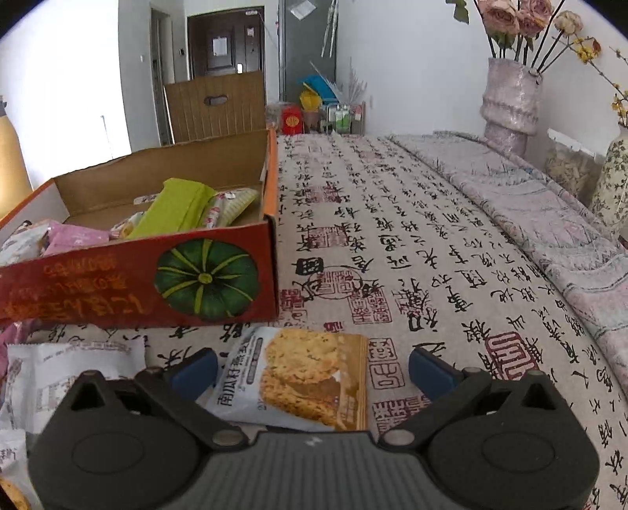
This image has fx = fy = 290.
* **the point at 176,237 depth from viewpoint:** 126 millimetres
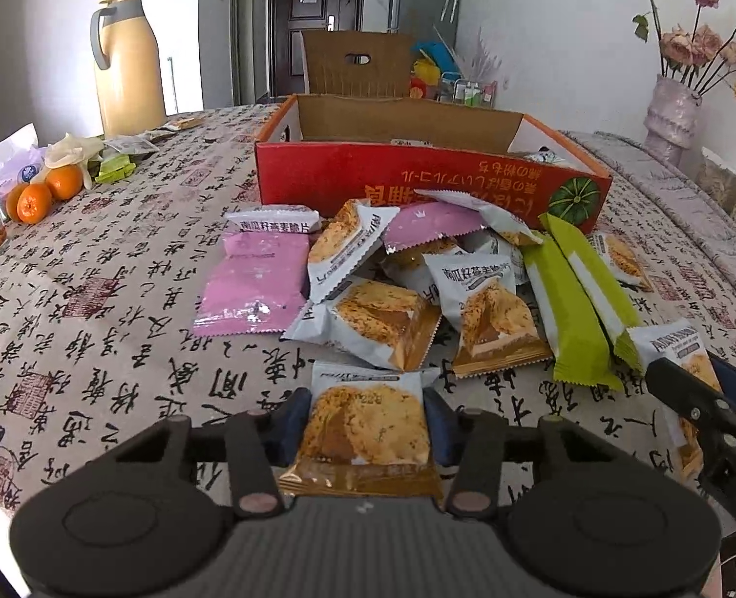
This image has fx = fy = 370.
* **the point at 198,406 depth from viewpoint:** 167 millimetres
